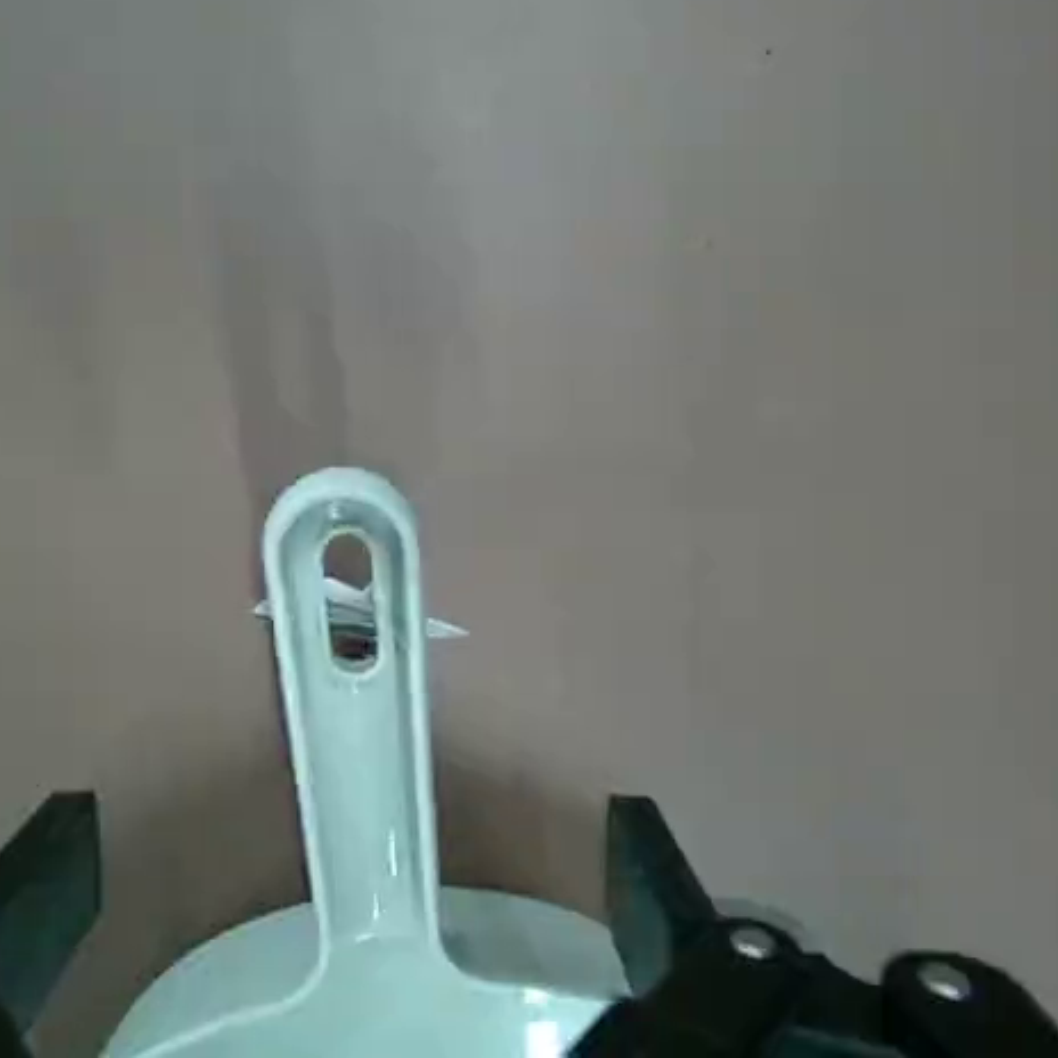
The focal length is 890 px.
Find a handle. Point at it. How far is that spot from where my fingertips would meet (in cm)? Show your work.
Where the fingertips would meet: pixel (358, 810), depth ≈ 15.6 cm
Handle: pixel (352, 714), depth ≈ 20.6 cm
Forward = object depth − fingertip depth = 20.6 − 15.6 = 5.0 cm
Right of the fingertips ≈ -0.4 cm
Down from the fingertips ≈ -0.6 cm
Distance = √(forward² + right² + down²) = √(5.0² + (-0.4)² + (-0.6)²) = 5.1 cm
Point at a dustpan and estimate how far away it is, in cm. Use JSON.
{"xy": [397, 965], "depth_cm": 22.3}
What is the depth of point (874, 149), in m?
0.259
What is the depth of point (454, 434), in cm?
26.2
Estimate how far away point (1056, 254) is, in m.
0.264
